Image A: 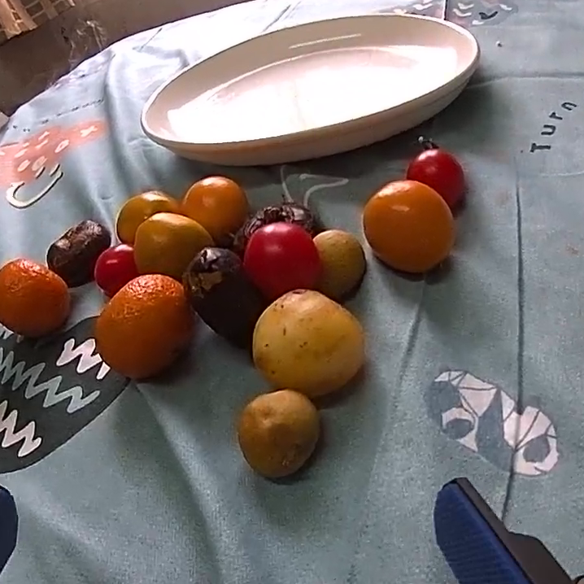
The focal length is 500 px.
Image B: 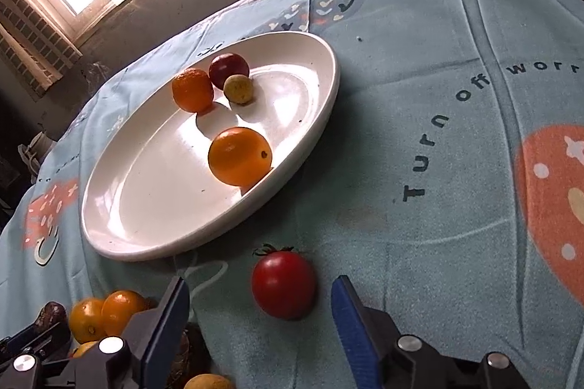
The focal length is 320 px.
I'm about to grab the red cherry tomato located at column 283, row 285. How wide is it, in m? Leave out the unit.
0.030
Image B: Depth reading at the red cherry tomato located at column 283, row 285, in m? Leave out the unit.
0.133
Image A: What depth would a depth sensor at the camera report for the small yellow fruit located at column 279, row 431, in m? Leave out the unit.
0.152
